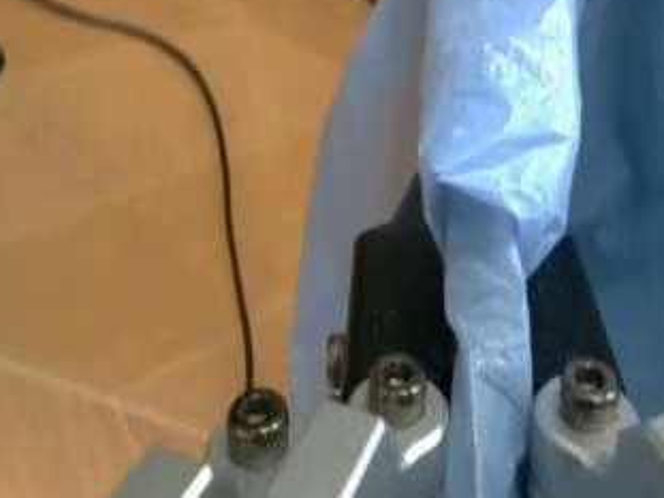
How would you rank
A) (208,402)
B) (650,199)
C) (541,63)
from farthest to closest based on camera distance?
(208,402) > (650,199) > (541,63)

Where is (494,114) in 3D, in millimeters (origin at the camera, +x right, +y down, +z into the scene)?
(25, -15, 104)

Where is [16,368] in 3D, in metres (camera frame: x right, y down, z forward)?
(-0.233, 0.067, 0.545)

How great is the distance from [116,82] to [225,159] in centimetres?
12.4

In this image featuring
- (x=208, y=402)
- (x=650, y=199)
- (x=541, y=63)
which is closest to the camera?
(x=541, y=63)

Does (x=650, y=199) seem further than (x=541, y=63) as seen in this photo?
Yes

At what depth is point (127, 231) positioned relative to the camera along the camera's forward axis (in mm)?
632

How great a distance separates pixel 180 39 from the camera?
2.530 ft

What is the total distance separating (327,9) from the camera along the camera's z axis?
2.887ft

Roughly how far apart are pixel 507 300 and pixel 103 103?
2.152 feet

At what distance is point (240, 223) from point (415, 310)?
57.9cm

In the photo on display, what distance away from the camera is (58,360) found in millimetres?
558

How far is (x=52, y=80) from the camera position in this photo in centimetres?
69.0

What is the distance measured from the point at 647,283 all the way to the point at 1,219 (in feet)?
1.78

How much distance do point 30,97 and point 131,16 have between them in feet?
0.46

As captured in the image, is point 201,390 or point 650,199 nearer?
point 650,199

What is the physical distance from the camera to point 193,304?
615 mm

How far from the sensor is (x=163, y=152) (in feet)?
2.26

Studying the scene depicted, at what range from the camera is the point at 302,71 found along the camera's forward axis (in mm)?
805

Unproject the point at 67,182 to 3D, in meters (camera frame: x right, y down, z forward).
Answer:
(-0.232, -0.045, 0.640)

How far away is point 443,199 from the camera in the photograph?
0.10m

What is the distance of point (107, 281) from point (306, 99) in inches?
11.16

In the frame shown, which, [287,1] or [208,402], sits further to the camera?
[287,1]
